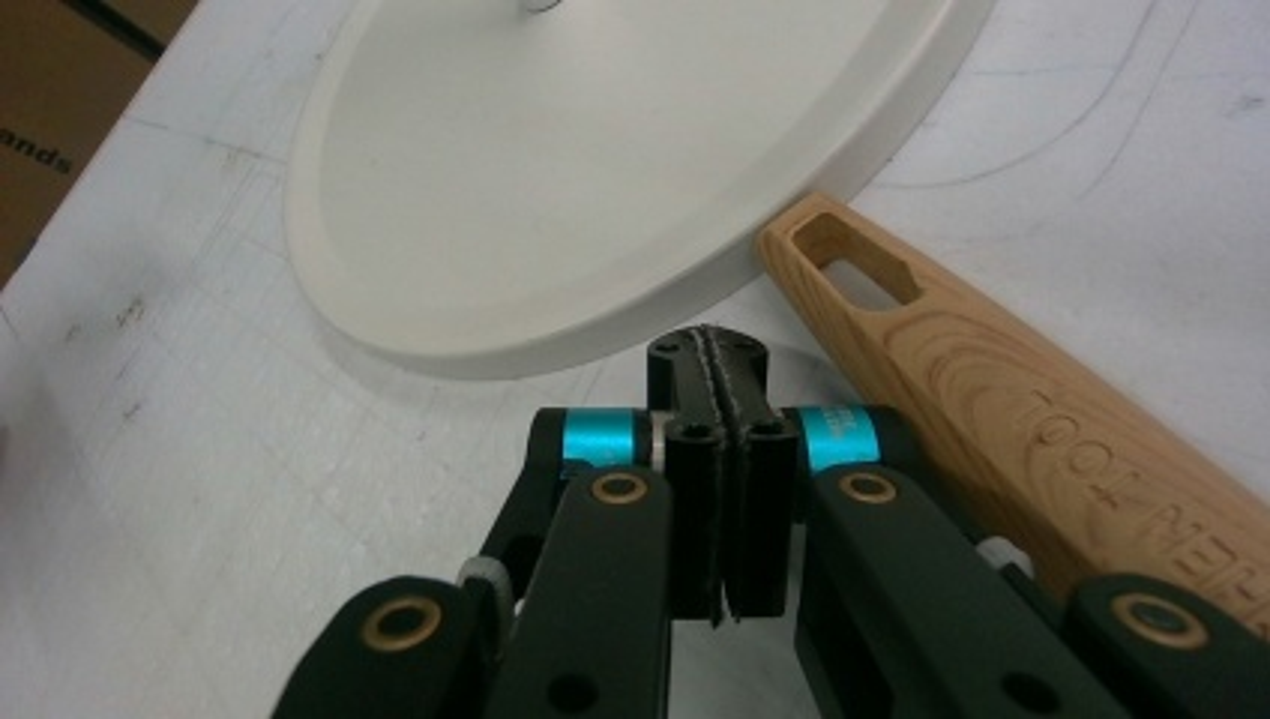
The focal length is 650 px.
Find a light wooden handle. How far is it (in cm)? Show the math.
Position in the image: (962, 378)
Opposite edges: (966, 501), (1073, 360)
Size in the image = sqrt((1073 - 966)^2 + (501 - 360)^2) = 177 px
True size ≈ 1.9 cm
Distance = focal length * true size / size in the image = 650 * 1.9 / 177 = 7.0 cm
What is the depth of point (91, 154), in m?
1.52
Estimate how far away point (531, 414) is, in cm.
13.1
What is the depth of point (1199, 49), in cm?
9.3
